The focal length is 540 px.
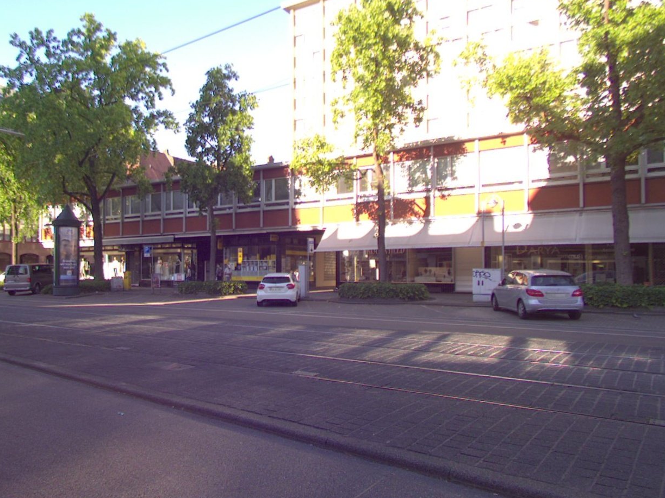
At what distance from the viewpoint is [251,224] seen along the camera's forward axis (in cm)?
3527

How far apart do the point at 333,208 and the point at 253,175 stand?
16.8 ft

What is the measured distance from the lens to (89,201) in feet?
117

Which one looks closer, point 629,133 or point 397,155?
point 629,133

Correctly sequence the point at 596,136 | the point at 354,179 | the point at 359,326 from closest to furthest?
the point at 359,326 → the point at 596,136 → the point at 354,179

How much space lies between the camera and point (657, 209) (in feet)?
82.2

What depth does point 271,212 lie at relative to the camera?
34.5m

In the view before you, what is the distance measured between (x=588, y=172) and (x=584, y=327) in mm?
11641

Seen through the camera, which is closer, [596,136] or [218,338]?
[218,338]

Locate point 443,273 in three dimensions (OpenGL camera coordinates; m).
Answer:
(6.18, -1.38, -32.17)

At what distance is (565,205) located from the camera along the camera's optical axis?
2658 cm

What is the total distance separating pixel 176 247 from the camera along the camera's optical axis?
4170 centimetres

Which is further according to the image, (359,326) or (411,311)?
(411,311)

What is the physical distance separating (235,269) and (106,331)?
28.0 metres

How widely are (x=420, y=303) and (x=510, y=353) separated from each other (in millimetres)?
15127

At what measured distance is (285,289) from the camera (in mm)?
23274

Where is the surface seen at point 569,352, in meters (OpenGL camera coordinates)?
(3.85, -1.66, -9.63)

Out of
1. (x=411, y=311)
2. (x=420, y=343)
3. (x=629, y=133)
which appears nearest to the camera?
(x=420, y=343)

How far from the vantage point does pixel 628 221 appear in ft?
71.2

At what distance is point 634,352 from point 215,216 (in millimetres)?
30143

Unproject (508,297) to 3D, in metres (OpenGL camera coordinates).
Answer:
(5.97, -1.63, -19.82)

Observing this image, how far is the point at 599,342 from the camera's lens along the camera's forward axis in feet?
39.7

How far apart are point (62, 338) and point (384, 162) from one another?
2324cm
